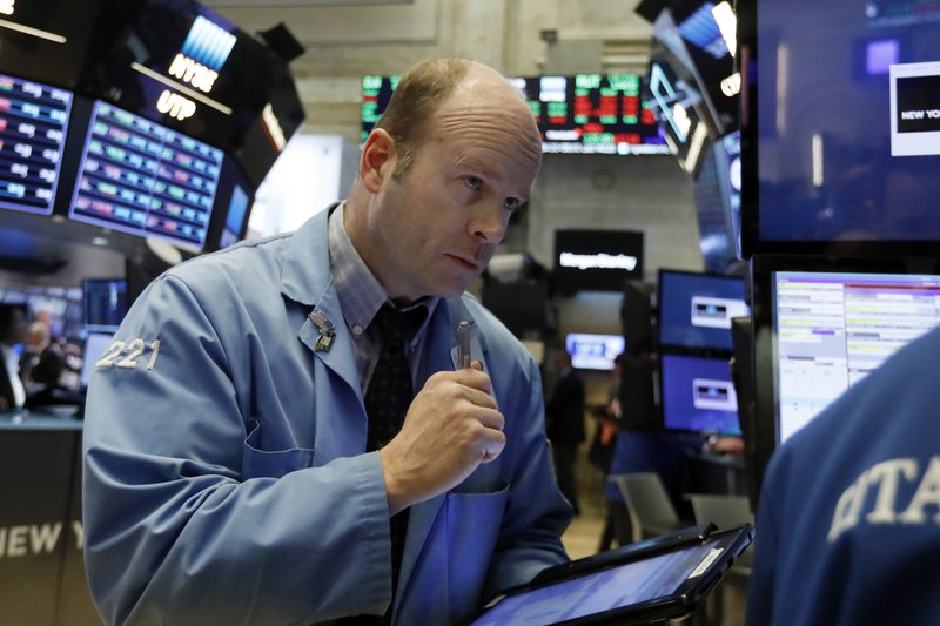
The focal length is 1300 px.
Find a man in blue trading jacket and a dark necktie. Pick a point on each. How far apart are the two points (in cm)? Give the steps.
Man in blue trading jacket: at (295, 383), depth ≈ 117.1 cm
Dark necktie: at (390, 410), depth ≈ 125.2 cm
Difference across the image ≈ 8.6 cm
Depth difference = 125.2 - 117.1 = 8.1 cm
Total distance = sqrt(difference across the image^2 + depth difference^2) = sqrt(8.6^2 + 8.1^2) = 11.8 cm
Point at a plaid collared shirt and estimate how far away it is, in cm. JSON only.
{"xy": [364, 300], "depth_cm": 125.8}
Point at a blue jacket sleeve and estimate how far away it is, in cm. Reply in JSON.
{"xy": [528, 498], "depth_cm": 131.6}
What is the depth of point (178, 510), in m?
1.050
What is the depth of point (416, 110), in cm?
125.9
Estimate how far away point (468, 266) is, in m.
1.244
